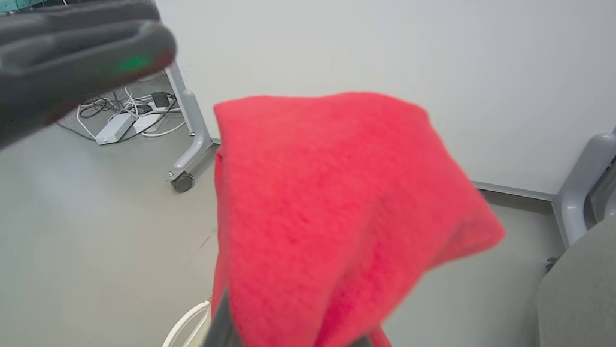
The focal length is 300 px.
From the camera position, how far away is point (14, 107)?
6.7 centimetres

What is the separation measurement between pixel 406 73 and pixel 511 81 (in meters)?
0.18

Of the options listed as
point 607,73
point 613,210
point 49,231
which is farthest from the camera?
point 49,231

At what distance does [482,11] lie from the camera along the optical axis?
0.48 metres

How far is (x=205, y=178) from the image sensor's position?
89.6cm

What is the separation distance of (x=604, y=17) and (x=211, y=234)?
838 mm

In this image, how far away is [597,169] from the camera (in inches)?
22.46

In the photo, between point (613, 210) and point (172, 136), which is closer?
point (613, 210)

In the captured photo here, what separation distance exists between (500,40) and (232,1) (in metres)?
0.52

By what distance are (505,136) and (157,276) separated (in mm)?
805

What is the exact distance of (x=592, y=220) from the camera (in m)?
0.60

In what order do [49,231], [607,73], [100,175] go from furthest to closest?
1. [100,175]
2. [49,231]
3. [607,73]

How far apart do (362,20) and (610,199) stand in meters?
0.60

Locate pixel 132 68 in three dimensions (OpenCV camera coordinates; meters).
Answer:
(-0.057, -0.034, 0.090)

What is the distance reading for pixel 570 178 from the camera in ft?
1.98

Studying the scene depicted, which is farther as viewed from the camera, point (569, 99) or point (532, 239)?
point (532, 239)

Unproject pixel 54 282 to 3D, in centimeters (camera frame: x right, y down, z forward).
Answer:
(-62.2, 26.7, 65.2)

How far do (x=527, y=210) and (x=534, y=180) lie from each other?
0.364ft

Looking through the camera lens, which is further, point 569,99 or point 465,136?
point 465,136

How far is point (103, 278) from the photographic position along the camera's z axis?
650 mm

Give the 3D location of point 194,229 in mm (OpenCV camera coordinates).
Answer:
(-297, 146, 743)

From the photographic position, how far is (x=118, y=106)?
1.33 meters

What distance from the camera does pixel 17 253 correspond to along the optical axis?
28.81 inches
